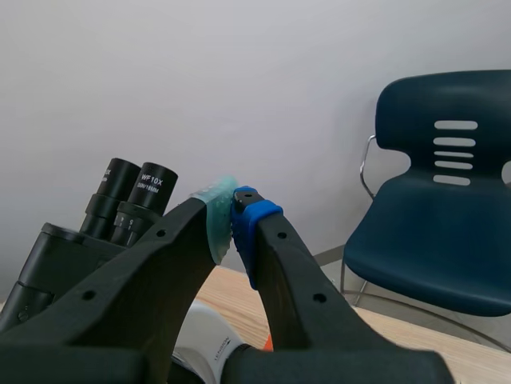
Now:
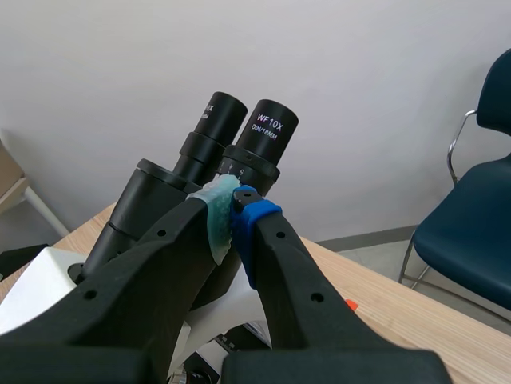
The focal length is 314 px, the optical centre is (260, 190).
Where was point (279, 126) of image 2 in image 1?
[160, 182]
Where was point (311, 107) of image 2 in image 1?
[235, 150]
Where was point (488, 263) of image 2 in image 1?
[407, 265]
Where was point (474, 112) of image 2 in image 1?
[374, 136]
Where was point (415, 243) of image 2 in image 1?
[347, 260]
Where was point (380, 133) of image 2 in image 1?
[301, 164]
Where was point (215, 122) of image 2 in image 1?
[114, 184]
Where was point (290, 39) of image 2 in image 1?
[205, 92]
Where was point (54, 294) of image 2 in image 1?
out of view
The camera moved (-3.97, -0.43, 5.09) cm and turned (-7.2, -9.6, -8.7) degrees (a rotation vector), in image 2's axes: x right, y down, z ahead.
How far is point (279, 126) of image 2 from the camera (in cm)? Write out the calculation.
Same point in image 1: (160, 182)
Lens distortion: small
Corrected for the turn = (160, 182) rotated by (7.2, 9.6, 8.7) degrees = (220, 132)
Shift in x = 220 - 279 = -59 px
Pixels from centre = 220 - 260 = -40 px
Depth = (focal length × move right - pixels from centre × move ahead) / shift = (314 × (-3.97) - (-40) × 5.09) / (-59) = (-1246.58 - (-203.6)) / (-59) = -1042.98 / (-59) = 17.7 cm
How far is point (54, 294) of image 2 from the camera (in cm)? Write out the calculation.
Same point in image 1: out of view, so can't triangulate
Depth ≈ 15.8 cm
